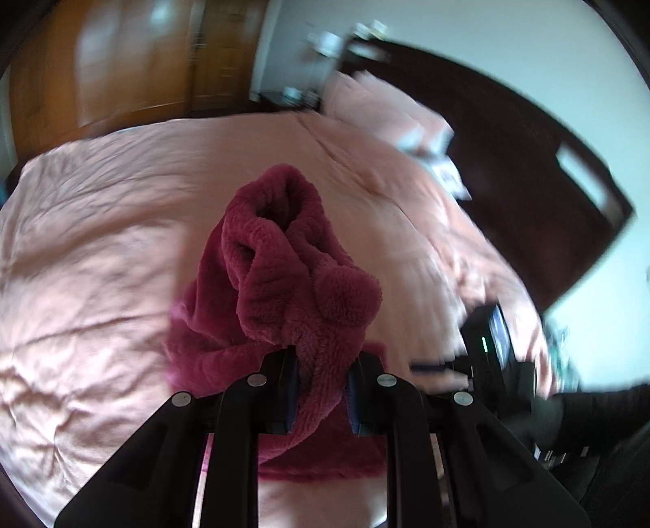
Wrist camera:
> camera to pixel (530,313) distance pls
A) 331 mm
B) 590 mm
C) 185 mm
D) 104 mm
B
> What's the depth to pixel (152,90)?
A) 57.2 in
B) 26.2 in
A
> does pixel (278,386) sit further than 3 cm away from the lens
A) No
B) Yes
B
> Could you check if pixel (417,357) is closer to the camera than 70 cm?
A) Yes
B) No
A
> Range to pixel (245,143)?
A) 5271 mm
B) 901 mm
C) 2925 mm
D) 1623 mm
B
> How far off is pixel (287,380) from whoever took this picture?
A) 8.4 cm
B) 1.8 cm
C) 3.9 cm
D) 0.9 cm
A
